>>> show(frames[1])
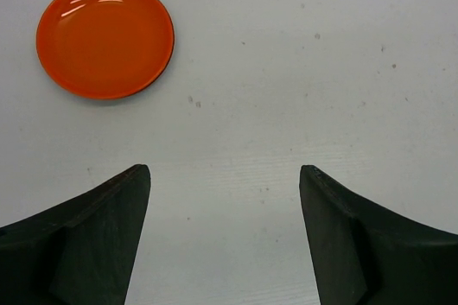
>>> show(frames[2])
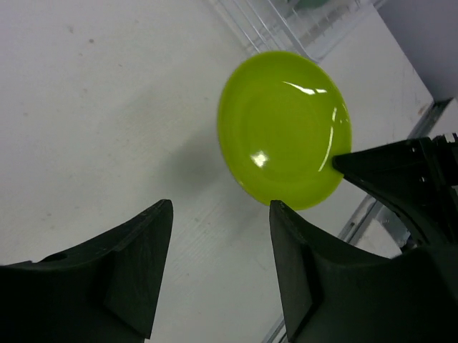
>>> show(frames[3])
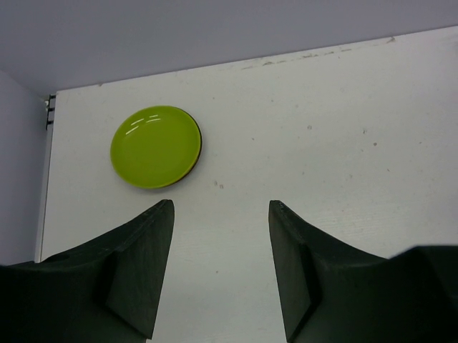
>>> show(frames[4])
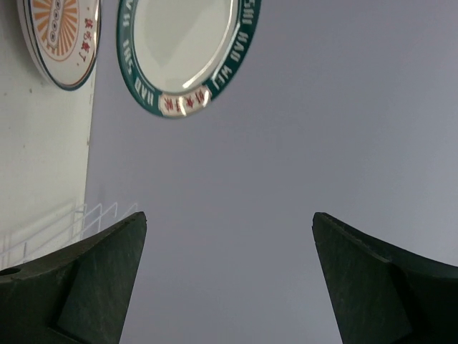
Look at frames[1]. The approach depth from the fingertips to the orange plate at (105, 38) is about 25.7 cm.
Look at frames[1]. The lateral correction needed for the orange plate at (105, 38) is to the left.
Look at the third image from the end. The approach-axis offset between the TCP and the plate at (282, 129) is 12.3 cm.
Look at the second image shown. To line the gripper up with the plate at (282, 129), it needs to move 5.6 cm to the right.
